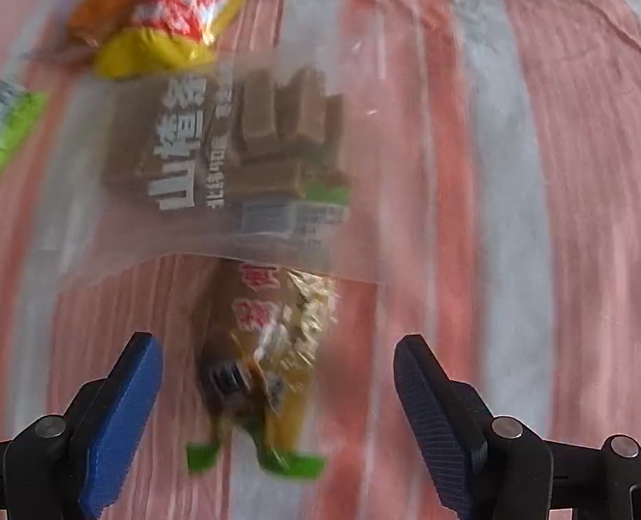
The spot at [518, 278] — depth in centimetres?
13.0 cm
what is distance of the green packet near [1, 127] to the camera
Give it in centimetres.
16.5 cm
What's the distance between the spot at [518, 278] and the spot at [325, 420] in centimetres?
7.6 cm
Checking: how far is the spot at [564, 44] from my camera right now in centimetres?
14.6 cm
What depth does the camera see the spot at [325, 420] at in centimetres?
12.8 cm
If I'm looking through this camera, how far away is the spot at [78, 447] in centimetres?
7.1 cm
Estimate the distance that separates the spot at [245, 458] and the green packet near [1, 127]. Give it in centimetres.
19.2 cm
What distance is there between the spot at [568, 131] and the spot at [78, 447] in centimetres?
17.8 cm
